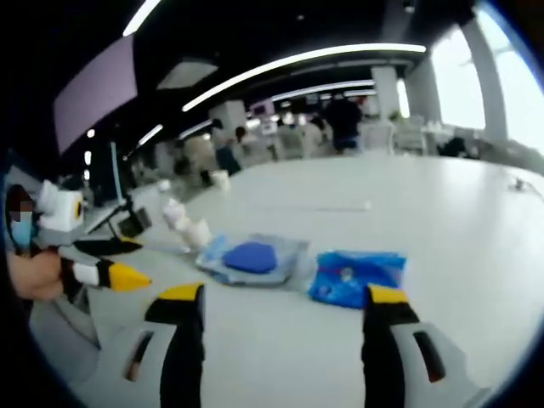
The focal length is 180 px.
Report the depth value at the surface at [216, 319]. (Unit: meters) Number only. 0.216
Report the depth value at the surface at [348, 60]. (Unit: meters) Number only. 3.341
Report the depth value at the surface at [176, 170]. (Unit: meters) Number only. 4.124
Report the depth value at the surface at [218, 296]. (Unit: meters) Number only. 0.258
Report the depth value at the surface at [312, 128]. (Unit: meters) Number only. 2.431
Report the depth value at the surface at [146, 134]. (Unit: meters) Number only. 3.453
